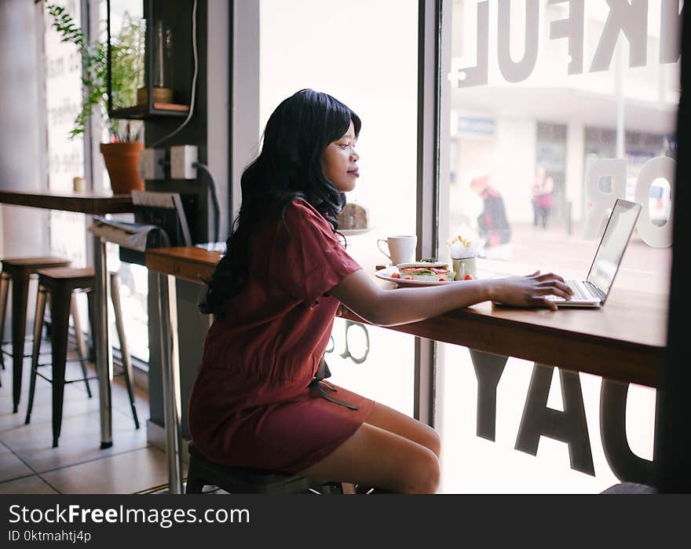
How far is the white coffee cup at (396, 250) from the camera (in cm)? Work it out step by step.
Edges: (376, 244), (417, 244)
Physical span: about 10.6 cm
Span in the image = 417 - 376 = 41 px
Focal length: about 690 px
Distance from the camera = focal length * physical span / span in the image = 690 * 10.6 / 41 = 178.4 cm
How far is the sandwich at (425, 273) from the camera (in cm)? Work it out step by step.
Edges: (398, 273), (452, 272)
Physical span: about 12.5 cm
Span in the image = sqrt((452 - 398)^2 + (273 - 272)^2) = 54 px
Distance from the camera = focal length * physical span / span in the image = 690 * 12.5 / 54 = 159.7 cm
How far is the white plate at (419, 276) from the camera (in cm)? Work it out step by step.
Edges: (375, 274), (454, 281)
Physical span: about 17.7 cm
Span in the image = sqrt((454 - 375)^2 + (281 - 274)^2) = 79 px
Distance from the camera = focal length * physical span / span in the image = 690 * 17.7 / 79 = 154.6 cm
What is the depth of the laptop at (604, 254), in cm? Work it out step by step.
Edges: (640, 204), (569, 307)
Physical span: about 25.2 cm
Span in the image = sqrt((640 - 569)^2 + (307 - 204)^2) = 125 px
Distance from the camera = focal length * physical span / span in the image = 690 * 25.2 / 125 = 139.1 cm
